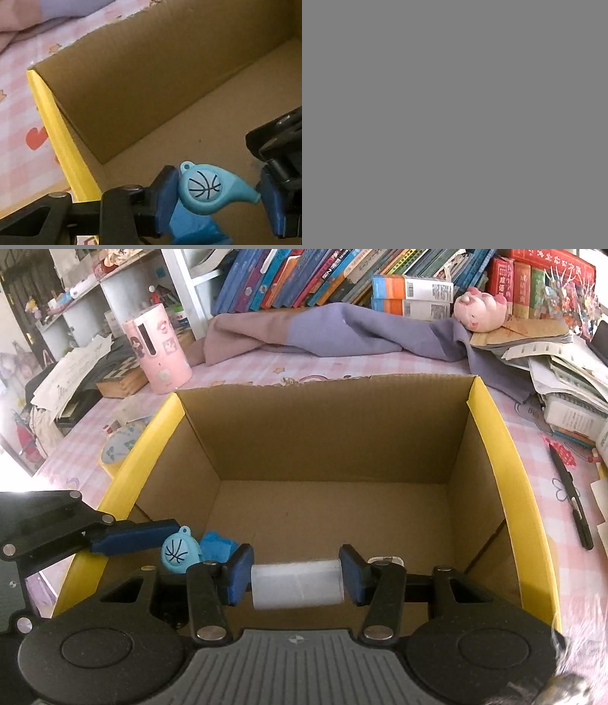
Question: From where this photo was taken, how far away is the spot at (x=161, y=45)?
Answer: Around 24.5 cm.

Question: From where this photo was taken, how far away is the light-blue whistle at (x=208, y=187)?
Answer: Around 14.6 cm.

Question: From where this photo was taken, how far away is the spot at (x=231, y=95)?
Answer: Around 30.0 cm.

Question: From where this photo was taken, how far away is the spot at (x=160, y=130)?
Answer: Around 29.9 cm.

